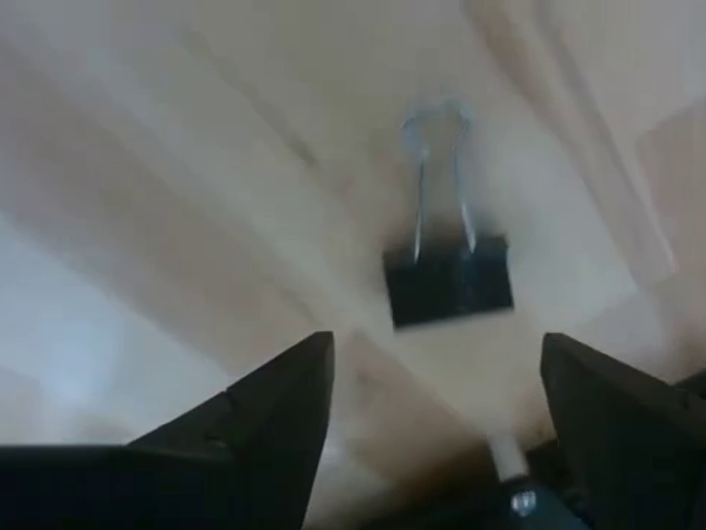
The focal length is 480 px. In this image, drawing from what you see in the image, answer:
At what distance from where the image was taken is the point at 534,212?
127 millimetres

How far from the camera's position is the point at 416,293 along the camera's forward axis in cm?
13.7

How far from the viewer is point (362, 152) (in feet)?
0.378

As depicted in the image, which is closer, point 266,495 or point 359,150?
point 266,495

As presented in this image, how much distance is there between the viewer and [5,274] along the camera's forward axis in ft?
0.429

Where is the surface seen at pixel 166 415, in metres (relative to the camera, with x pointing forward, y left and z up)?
(0.167, 0.063, -0.051)

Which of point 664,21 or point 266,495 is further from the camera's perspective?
point 664,21

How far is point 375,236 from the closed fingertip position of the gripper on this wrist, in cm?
3.7

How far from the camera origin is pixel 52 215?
0.121 metres

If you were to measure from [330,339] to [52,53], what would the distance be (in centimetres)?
8.0

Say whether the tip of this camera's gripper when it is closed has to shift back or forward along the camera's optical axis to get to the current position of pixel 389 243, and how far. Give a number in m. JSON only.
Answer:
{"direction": "forward", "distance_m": 0.023}

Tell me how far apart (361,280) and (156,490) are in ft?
0.325

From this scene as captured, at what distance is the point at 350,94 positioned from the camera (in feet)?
0.352

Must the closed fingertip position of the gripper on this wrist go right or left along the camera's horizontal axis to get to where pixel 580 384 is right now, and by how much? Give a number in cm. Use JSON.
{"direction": "right", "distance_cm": 2.2}

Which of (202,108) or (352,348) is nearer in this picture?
(202,108)

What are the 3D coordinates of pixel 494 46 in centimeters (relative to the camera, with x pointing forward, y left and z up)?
(10.2, -3.1, 4.8)

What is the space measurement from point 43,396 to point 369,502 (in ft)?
0.438

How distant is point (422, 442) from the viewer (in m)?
0.186

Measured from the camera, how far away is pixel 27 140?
0.363 feet

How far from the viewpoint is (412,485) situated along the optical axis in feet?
0.671

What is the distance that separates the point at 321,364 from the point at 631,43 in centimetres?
9.8

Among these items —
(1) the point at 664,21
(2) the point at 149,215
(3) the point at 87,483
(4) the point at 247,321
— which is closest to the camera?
(3) the point at 87,483

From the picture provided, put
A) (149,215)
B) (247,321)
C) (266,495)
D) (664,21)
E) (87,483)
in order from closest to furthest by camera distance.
(87,483) → (266,495) → (664,21) → (149,215) → (247,321)

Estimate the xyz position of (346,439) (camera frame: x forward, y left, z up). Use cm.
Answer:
(18.2, 0.2, -6.6)

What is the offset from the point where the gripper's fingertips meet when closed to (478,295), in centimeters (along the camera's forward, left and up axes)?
(3.0, -1.7, 1.0)

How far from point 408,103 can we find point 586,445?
0.080m

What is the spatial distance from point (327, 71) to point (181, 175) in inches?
1.68
